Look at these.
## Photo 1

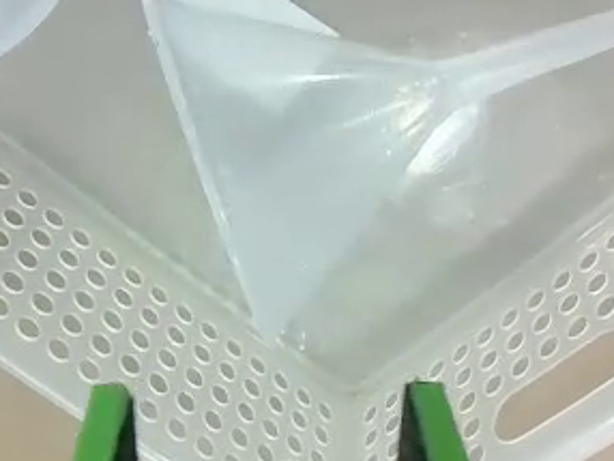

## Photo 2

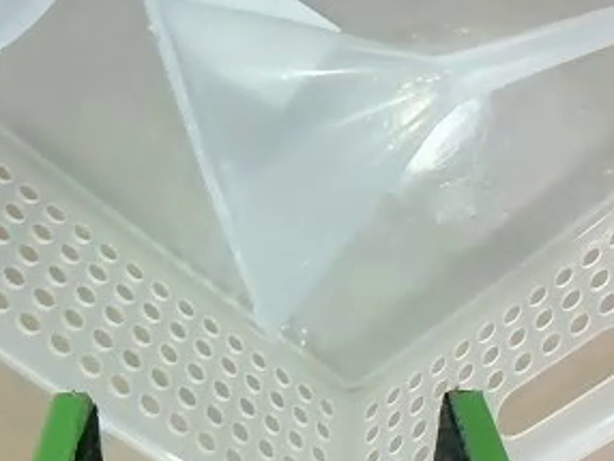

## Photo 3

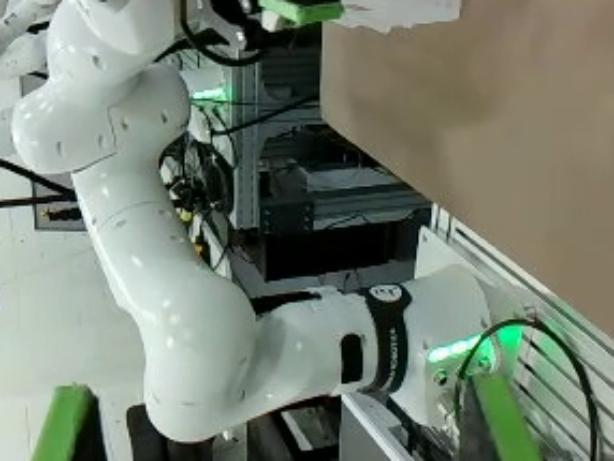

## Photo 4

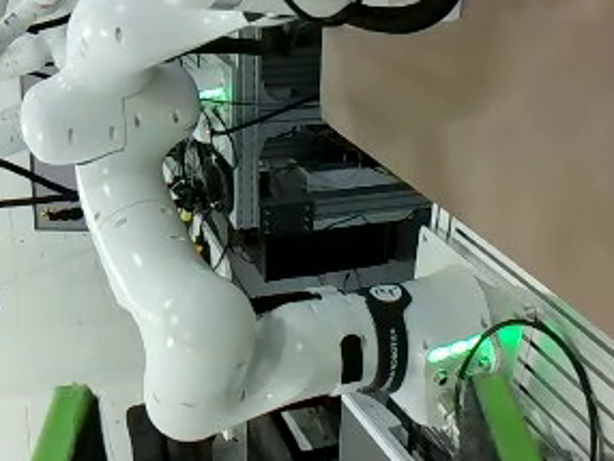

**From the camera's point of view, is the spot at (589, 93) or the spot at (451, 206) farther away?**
the spot at (451, 206)

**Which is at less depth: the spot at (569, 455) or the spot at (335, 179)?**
the spot at (569, 455)

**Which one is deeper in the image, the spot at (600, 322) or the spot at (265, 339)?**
the spot at (265, 339)

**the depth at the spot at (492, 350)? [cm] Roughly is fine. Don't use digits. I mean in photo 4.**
eighty-seven centimetres

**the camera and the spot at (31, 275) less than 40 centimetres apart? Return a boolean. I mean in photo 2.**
true

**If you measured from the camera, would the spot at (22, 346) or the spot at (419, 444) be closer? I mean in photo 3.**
the spot at (419, 444)

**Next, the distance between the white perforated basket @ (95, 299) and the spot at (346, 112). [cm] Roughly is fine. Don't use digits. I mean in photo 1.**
eleven centimetres

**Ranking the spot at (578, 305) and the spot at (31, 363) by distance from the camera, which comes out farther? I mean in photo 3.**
the spot at (31, 363)

